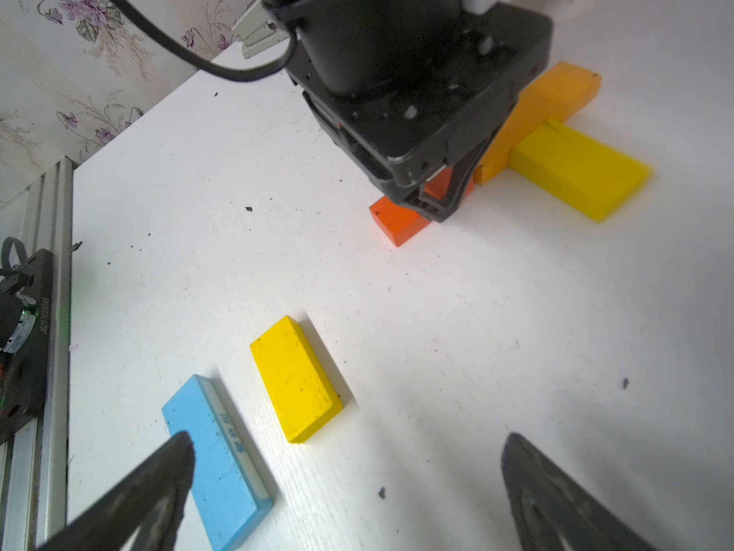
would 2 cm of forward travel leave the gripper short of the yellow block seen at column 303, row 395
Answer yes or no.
Yes
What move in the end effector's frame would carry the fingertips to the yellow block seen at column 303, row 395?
Left by 2.1 cm, down by 3.9 cm and forward by 5.7 cm
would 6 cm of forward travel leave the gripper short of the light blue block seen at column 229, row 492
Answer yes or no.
No
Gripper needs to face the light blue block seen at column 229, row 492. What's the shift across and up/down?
Left by 5.6 cm and down by 7.3 cm
